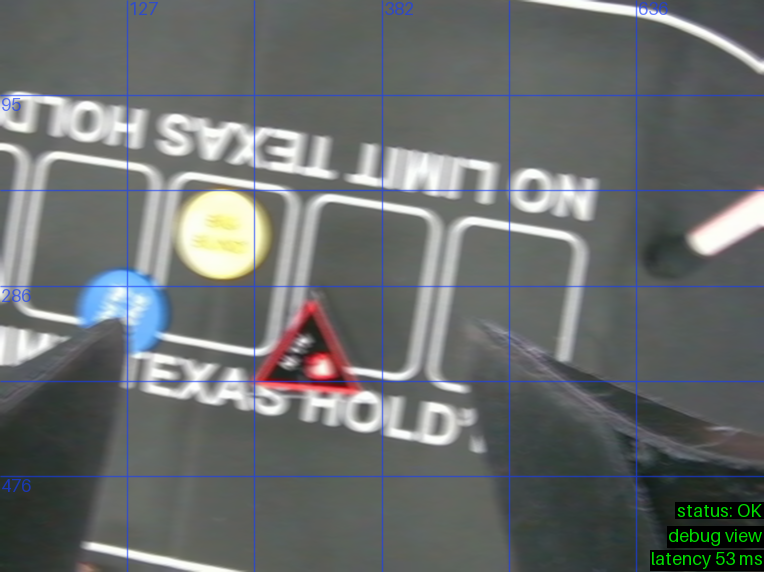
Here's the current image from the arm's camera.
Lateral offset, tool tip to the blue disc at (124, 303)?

0.095 metres left.

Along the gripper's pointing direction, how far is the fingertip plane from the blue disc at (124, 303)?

Around 0.122 metres.

